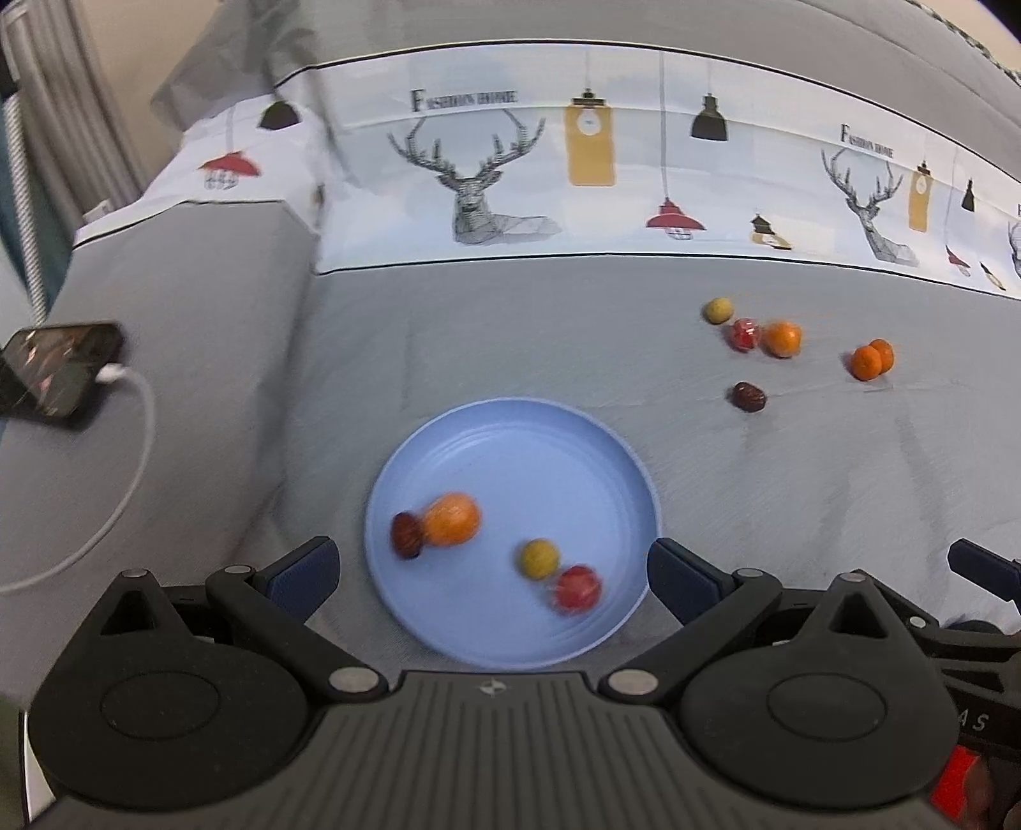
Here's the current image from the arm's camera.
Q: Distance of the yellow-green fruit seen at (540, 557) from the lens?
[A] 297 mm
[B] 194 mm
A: A
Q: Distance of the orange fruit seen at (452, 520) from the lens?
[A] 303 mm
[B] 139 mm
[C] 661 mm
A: A
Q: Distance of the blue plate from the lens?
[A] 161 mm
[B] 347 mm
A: B
